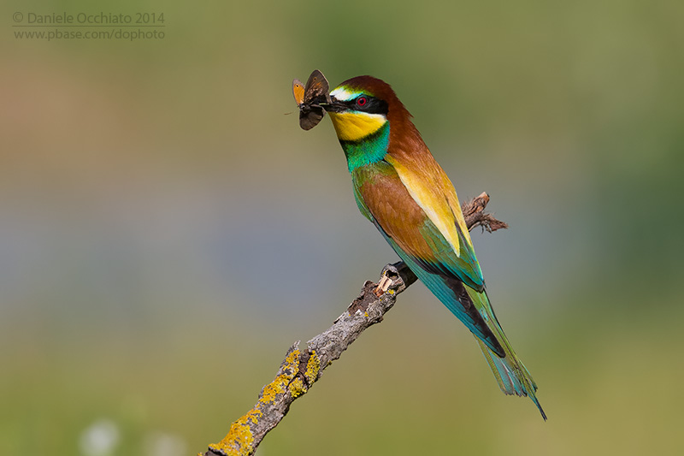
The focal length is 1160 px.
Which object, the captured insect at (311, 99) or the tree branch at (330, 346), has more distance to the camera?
the captured insect
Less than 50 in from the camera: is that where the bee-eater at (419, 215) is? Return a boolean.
true
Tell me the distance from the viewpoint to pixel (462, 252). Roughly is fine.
27 in
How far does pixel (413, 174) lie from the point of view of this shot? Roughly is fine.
27 in
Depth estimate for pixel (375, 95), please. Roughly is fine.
28 in
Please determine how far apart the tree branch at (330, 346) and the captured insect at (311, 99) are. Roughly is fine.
7 in
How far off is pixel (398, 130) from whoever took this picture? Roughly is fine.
28 in
